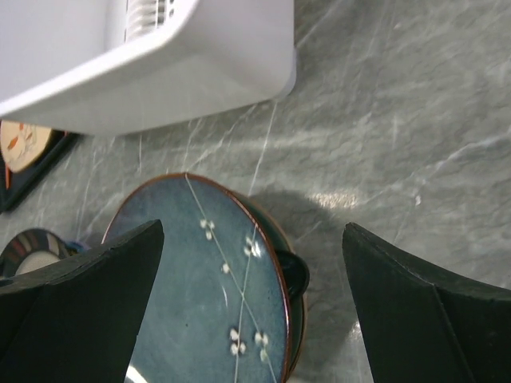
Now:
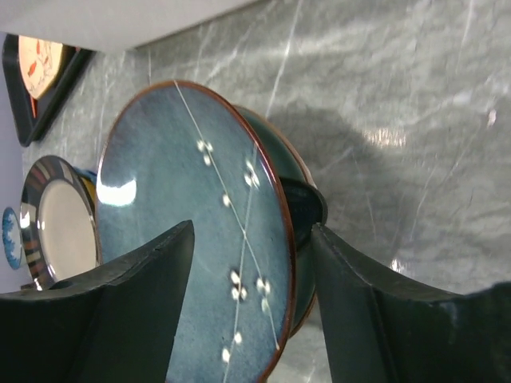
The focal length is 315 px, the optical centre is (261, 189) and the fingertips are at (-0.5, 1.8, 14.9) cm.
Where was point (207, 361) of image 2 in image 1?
out of view
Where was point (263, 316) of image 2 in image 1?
[262, 365]
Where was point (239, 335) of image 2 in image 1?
out of view
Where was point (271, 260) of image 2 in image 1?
[268, 315]
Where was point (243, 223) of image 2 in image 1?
[242, 287]
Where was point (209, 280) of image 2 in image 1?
[209, 340]
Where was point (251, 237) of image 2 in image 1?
[248, 298]
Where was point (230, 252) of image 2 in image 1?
[229, 313]
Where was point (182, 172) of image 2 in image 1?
[184, 245]
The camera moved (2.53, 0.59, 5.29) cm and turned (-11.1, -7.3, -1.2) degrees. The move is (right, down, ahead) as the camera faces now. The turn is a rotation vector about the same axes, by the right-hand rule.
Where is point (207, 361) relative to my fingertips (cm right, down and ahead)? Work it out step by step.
In image 1: out of view, so can't triangulate
Estimated depth ≈ 21.1 cm
Right of the camera ≈ -3.7 cm
Down from the camera ≈ 11.7 cm
From the fingertips = (right, down, depth) - fingertips = (-3.7, 11.7, 21.1) - (-0.5, 1.8, 14.9) = (-3.2, 9.9, 6.2) cm
Is that point where the fingertips would close? no
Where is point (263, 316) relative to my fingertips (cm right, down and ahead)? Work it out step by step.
In image 1: (262, 365)
Lens distortion: small
Without the rotation = (262, 365) rotated by (11.1, 7.3, 1.2) degrees = (298, 293)
Shift in x = 298 - 263 = 35 px
Pixels from centre = 298 - 261 = 37 px
Depth = (focal length × move right - pixels from centre × move ahead) / shift = (315 × 2.53 - 37 × 5.29) / 35 = (796.95 - 195.73) / 35 = 601.22 / 35 = 17.2 cm
Right of the camera = (x - centre x) × depth / focal length = (263 - 261) × 17.2 / 315 = 0.1 cm
Down from the camera = (y - centre y) × depth / focal length = (316 - 189) × 17.2 / 315 = 6.9 cm
From the fingertips = (right, down, depth) - fingertips = (0.1, 6.9, 17.2) - (-0.5, 1.8, 14.9) = (0.6, 5.1, 2.3) cm
Is that point where the fingertips would close? no
